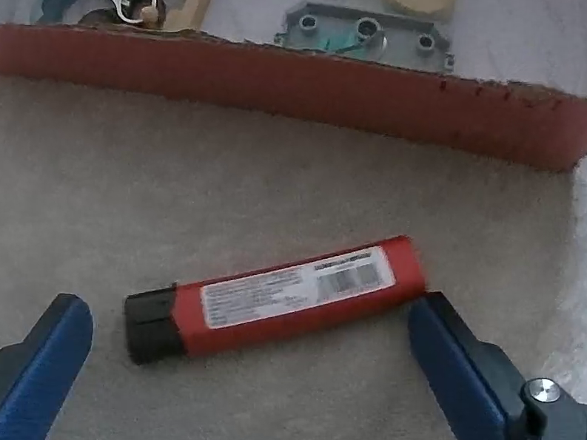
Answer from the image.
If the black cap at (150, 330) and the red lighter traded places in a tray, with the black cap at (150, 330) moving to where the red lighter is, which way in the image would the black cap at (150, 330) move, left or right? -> right
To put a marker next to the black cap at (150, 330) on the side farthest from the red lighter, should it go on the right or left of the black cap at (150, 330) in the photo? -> left
